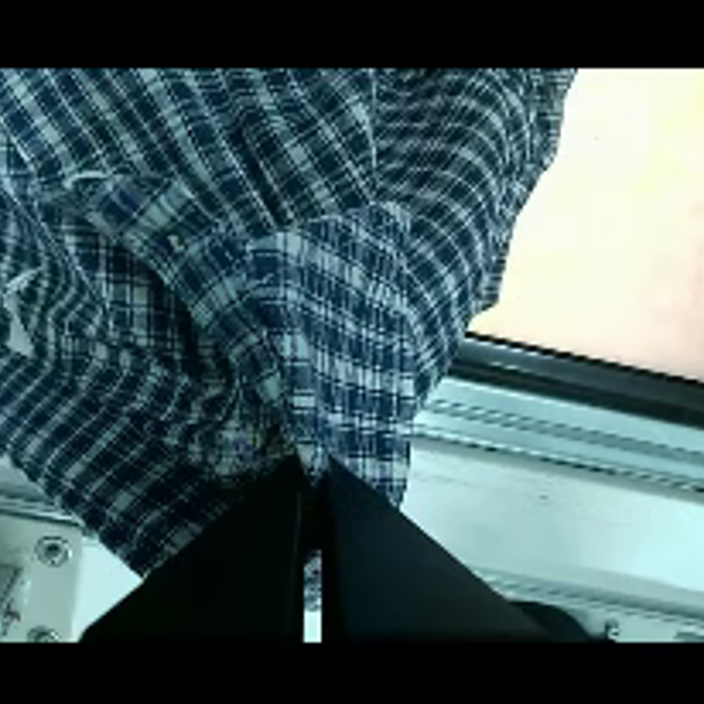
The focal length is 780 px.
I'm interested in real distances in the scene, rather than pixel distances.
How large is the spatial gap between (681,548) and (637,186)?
22.8cm

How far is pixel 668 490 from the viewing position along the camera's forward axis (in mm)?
474

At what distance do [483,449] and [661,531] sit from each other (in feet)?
0.415

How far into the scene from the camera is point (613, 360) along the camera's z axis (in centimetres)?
44.3

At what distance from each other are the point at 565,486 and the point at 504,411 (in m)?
0.065

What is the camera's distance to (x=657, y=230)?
0.417 metres

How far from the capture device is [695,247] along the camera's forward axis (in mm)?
421

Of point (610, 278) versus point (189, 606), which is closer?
point (189, 606)

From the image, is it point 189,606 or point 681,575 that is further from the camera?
point 681,575

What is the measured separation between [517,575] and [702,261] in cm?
21.4

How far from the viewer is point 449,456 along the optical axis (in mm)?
459

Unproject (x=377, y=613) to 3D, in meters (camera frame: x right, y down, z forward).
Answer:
(0.003, 0.033, 0.097)

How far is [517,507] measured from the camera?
0.474 metres

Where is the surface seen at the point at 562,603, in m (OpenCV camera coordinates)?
(0.134, 0.160, 0.500)

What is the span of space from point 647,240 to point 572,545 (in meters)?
0.189

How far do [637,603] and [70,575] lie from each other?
35.5 cm

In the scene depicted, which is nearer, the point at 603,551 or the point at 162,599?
the point at 162,599

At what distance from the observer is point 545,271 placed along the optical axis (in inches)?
16.62

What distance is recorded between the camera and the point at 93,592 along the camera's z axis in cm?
45.6

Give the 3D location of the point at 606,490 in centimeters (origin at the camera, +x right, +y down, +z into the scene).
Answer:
(15.1, 8.3, 47.2)

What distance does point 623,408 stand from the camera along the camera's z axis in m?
0.452
